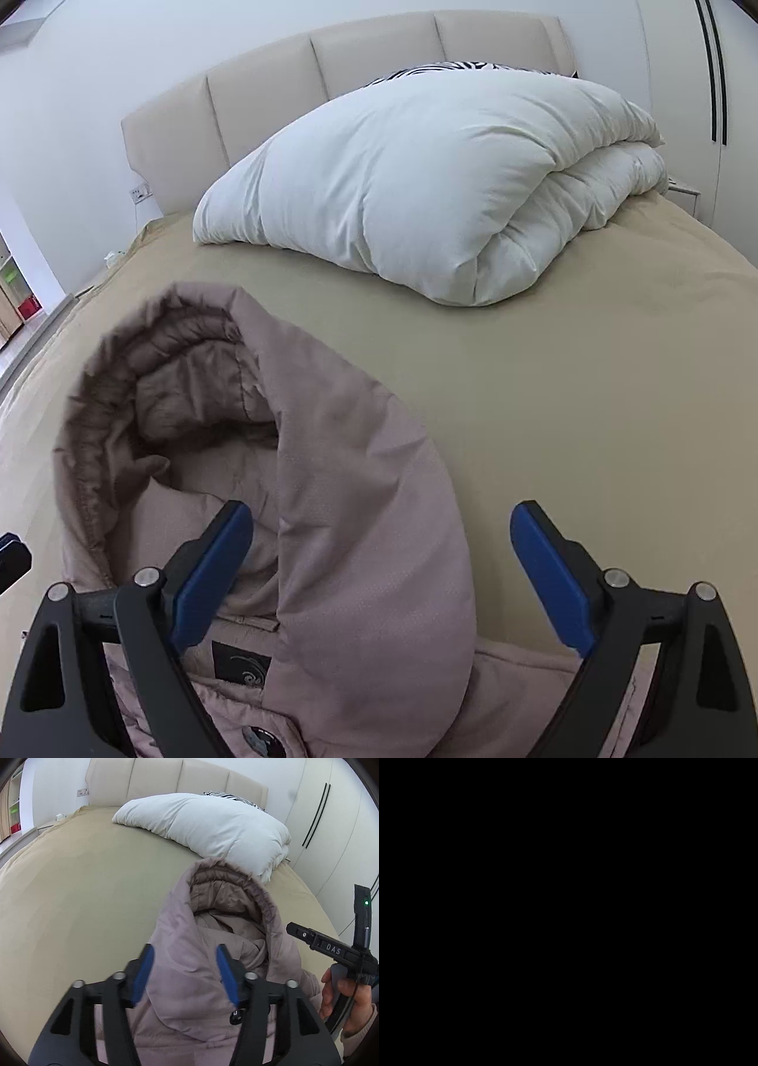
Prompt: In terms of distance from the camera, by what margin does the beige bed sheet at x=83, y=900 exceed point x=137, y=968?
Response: around 22.5 centimetres

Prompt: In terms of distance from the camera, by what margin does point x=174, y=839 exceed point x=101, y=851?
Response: around 8.5 centimetres

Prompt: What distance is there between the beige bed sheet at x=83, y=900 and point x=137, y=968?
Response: around 32.6 centimetres

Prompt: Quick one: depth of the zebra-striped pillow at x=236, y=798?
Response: around 61.0 centimetres

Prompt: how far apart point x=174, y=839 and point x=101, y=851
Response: around 30.4 centimetres

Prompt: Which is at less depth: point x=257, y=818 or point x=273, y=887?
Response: point x=257, y=818

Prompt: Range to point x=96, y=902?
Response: around 31.5 centimetres

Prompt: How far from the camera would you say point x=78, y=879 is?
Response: around 34.9 centimetres

